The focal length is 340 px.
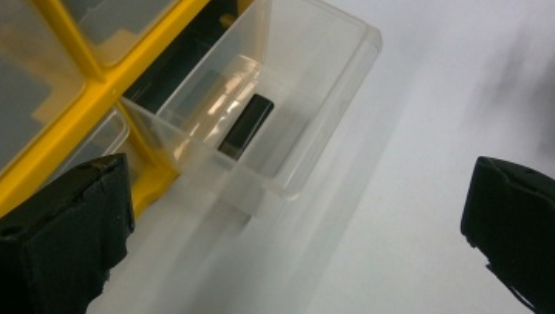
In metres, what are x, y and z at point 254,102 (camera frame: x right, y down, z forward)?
(-0.017, -0.040, 0.247)

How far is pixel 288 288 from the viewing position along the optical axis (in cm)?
23.0

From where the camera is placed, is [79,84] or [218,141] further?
[218,141]

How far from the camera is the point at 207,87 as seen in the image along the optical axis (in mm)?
219

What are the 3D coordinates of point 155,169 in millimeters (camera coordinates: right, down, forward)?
(-85, 9, 229)

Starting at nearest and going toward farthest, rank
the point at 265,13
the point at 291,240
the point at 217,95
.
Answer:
the point at 265,13
the point at 291,240
the point at 217,95

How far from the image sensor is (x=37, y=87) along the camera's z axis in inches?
4.83

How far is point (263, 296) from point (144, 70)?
0.527ft

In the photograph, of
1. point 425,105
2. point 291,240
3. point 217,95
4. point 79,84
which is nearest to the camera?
point 79,84

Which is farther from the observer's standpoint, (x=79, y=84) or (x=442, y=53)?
(x=442, y=53)

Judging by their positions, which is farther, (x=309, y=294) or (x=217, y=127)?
(x=217, y=127)

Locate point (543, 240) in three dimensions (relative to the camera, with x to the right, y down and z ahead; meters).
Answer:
(0.053, 0.017, 0.068)

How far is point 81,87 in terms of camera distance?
0.465 feet

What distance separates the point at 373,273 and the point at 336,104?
13.1cm

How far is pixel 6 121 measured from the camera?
0.386 feet

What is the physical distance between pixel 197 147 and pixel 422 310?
0.190m

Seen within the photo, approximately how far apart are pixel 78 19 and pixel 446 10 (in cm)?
35.8

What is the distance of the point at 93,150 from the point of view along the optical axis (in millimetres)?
155

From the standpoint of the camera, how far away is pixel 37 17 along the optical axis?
11.1 cm

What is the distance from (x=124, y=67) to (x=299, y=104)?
165 millimetres

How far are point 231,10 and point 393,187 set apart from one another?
184 mm

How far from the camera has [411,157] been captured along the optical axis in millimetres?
280

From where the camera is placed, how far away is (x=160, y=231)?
0.780ft
